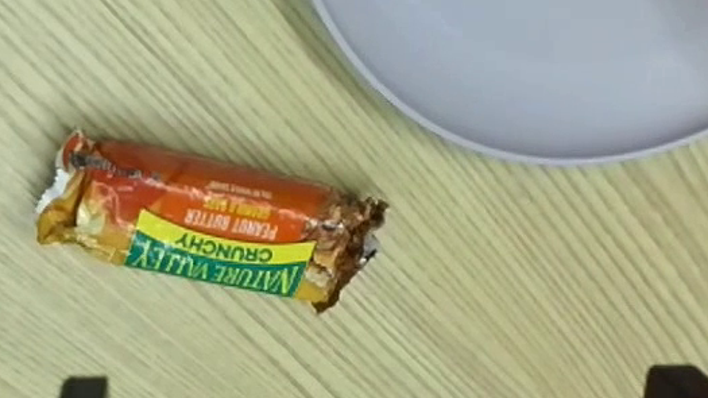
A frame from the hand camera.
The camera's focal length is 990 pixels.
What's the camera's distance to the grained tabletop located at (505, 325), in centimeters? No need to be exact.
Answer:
It's about 43 centimeters away.
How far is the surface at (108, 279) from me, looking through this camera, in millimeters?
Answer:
About 362 millimeters from the camera.
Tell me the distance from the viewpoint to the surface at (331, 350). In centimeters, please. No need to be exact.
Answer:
About 41 centimeters from the camera.
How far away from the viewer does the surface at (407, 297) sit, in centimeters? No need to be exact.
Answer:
It's 41 centimeters away.
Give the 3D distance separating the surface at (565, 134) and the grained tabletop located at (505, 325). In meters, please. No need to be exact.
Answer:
Around 0.09 meters, point to point.
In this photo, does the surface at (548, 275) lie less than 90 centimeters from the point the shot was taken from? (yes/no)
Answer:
Yes
